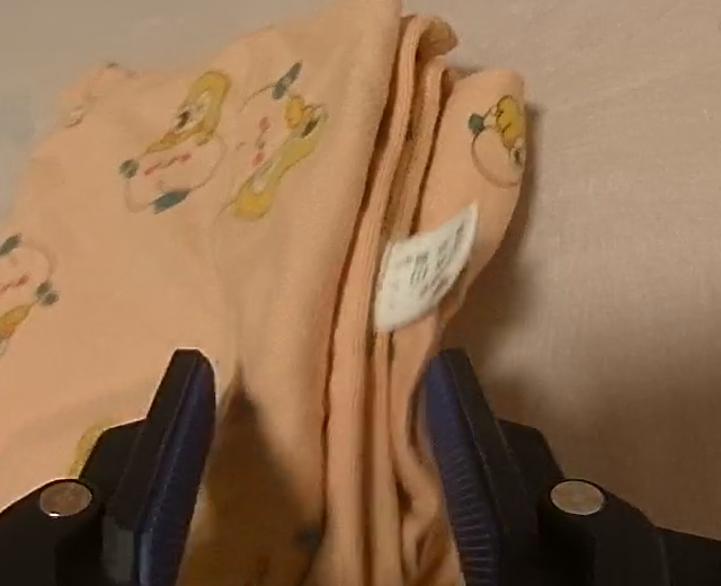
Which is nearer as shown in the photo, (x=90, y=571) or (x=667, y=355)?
(x=90, y=571)

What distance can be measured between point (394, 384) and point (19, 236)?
0.402 ft

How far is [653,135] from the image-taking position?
0.162 m

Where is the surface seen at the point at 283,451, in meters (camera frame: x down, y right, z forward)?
(0.025, -0.012, 0.112)

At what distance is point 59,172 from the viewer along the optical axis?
18.7cm

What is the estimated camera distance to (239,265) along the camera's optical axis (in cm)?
13.4

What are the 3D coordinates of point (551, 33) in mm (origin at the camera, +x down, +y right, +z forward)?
(-74, 56, 192)

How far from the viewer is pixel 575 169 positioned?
16.9 centimetres

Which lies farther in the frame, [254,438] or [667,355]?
[667,355]

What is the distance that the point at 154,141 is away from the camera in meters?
0.173

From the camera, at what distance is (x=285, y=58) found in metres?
0.157

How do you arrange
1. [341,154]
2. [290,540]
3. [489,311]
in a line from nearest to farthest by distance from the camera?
[290,540] < [341,154] < [489,311]

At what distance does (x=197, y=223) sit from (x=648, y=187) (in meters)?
0.103

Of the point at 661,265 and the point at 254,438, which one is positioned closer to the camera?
the point at 254,438

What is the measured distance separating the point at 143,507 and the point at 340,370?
4.6cm

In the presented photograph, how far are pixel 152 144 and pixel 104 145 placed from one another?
2.1cm

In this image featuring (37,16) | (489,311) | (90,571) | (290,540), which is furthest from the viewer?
(37,16)

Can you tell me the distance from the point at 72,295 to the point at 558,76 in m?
0.138

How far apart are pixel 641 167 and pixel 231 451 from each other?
114 millimetres

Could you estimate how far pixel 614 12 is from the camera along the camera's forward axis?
185 mm

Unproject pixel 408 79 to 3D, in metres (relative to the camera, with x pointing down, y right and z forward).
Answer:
(-0.043, 0.010, 0.139)

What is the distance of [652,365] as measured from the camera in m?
0.139

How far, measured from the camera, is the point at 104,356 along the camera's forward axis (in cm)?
14.7
